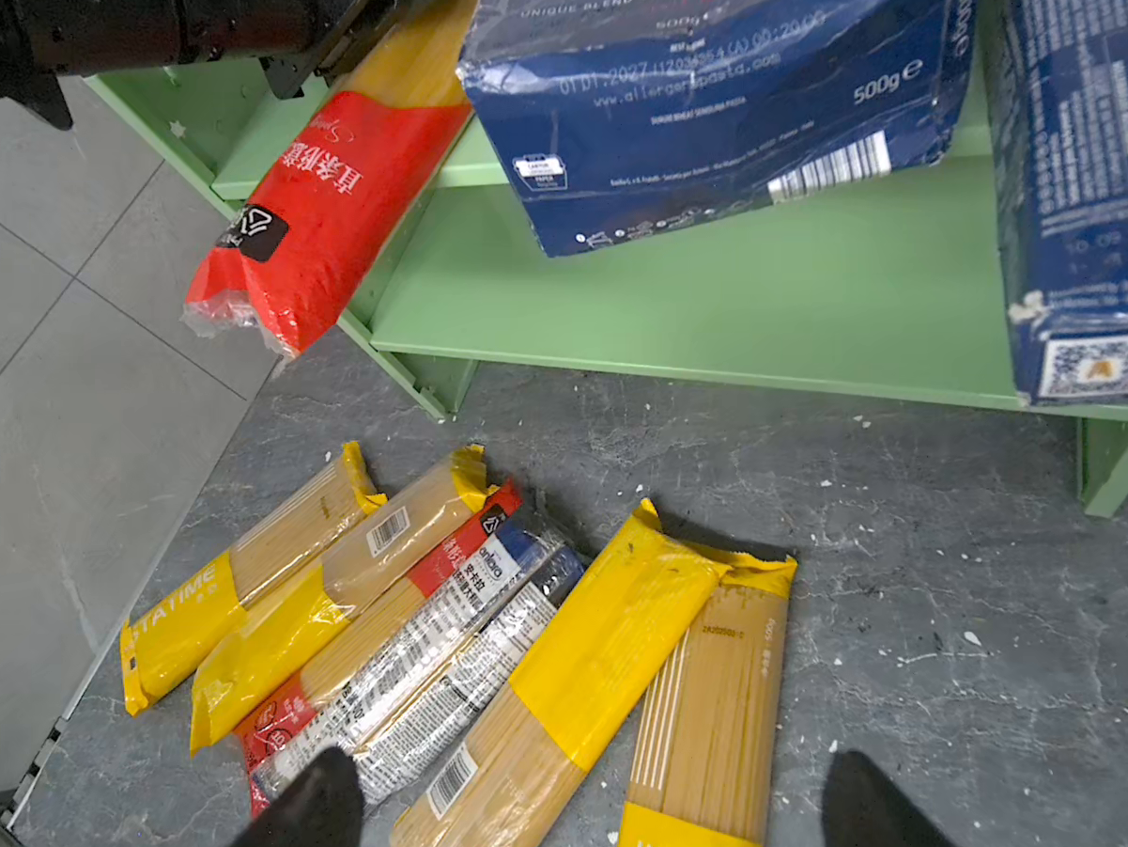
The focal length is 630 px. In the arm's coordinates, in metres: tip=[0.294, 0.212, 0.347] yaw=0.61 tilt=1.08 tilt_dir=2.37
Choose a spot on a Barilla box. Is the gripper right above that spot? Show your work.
Barilla box: pixel (717, 53)
Where the gripper would land: (779, 836)
Error right in the image ≈ 0.038 m (measured in the arm's xy plane; from this camera angle, the point appears left of the landing spot)
Error up in the image ≈ 0.153 m
Image right, in the arm's axes = (cos(yaw), sin(yaw)) = (cos(0.61), sin(0.61)) = (0.820, 0.573)
Image up, in the arm's axes = (-sin(yaw), cos(yaw)) = (-0.573, 0.820)
Move = error right × image right + error up × image up = 0.038 × (0.820, 0.573) + 0.153 × (-0.573, 0.820) = (-0.057, 0.147) m
Target = tip + move = (0.294, 0.212) + (-0.057, 0.147) = (0.237, 0.359) m
Distance to move = √((-0.057)² + 0.147²) = 0.158 m
Lined up (within 0.02 m)? 0.158 ≥ 0.02, so no
